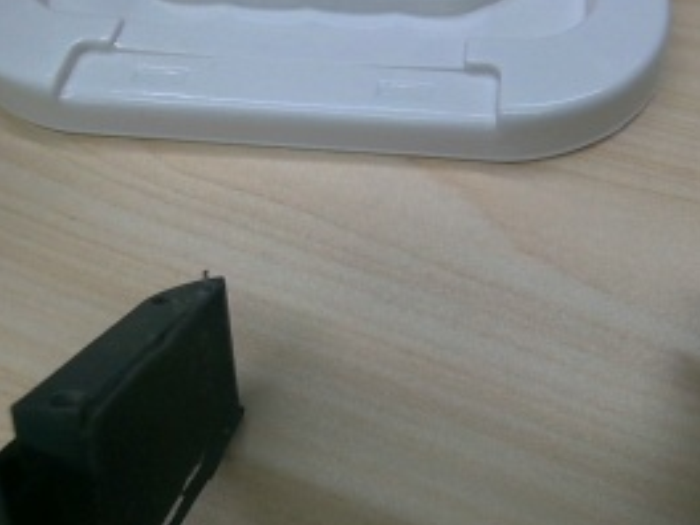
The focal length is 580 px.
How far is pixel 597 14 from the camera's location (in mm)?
122

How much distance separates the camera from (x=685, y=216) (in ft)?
0.359

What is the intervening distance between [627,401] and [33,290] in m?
0.114

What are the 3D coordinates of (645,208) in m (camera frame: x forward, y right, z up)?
(0.112, 0.061, 0.011)

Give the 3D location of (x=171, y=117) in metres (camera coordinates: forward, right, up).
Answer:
(0.129, -0.037, 0.031)

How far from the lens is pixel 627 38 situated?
0.117 metres

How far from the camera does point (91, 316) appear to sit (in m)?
0.116

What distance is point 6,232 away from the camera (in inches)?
5.06

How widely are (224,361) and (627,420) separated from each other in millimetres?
66

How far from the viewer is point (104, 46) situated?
0.135 metres

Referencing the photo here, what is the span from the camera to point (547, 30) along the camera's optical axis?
131mm

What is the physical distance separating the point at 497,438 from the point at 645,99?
81 mm

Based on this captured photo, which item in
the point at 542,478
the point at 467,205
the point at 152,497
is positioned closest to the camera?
the point at 152,497

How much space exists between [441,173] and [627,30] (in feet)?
0.169

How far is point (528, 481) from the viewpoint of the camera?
3.56 inches

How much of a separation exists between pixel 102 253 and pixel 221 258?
0.080 ft

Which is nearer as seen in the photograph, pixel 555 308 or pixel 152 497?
pixel 152 497

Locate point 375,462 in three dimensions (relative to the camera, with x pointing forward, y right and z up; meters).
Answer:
(0.095, 0.004, -0.033)

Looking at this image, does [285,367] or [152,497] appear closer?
[152,497]

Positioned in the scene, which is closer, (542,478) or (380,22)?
(542,478)

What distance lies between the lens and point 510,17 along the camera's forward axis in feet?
0.438

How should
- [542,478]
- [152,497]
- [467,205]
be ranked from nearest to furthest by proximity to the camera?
[152,497] < [542,478] < [467,205]

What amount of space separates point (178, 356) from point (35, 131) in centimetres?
9.5
